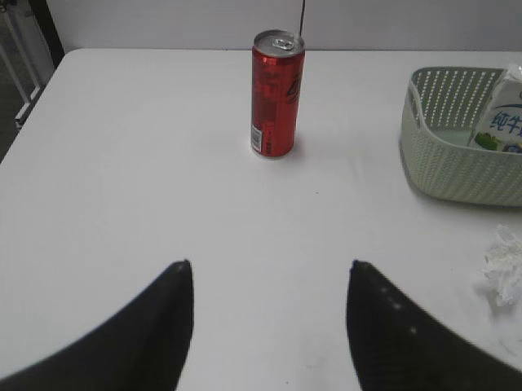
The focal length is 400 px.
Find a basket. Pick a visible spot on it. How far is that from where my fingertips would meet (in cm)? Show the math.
Where the fingertips would meet: pixel (270, 292), depth ≈ 12.0 cm
Basket: pixel (446, 98), depth ≈ 50.1 cm
Forward = object depth - fingertip depth = 50.1 - 12.0 = 38.1 cm
Right of the fingertips ≈ 22.5 cm
Down from the fingertips ≈ -14.0 cm
Straight-line distance = √(forward² + right² + down²) = √(38.1² + 22.5² + (-14.0)²) = 46.4 cm
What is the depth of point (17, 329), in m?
0.359
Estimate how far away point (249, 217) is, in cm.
44.7
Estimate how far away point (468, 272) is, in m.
0.403
